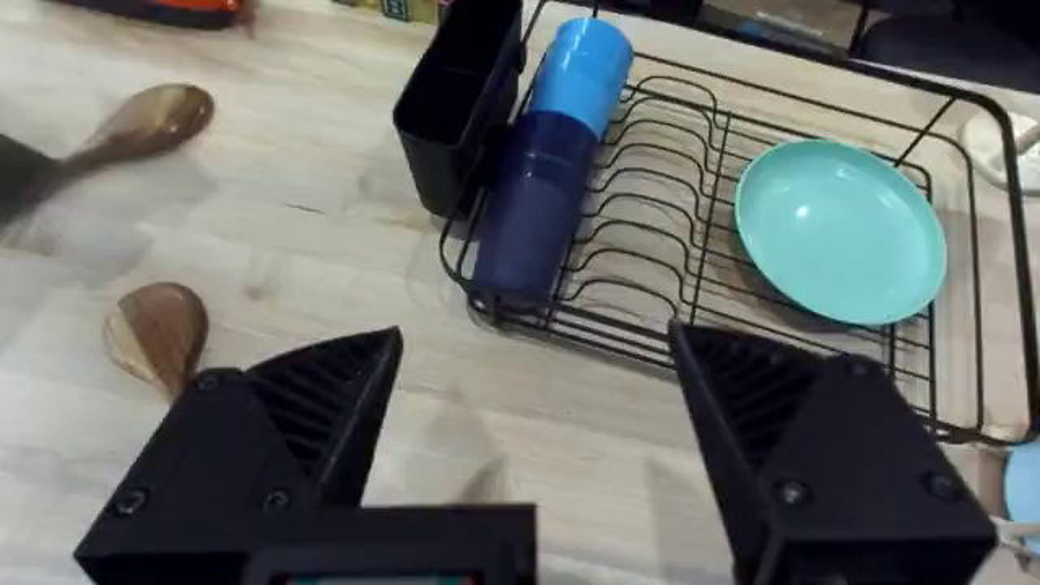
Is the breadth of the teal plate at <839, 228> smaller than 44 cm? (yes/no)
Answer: yes
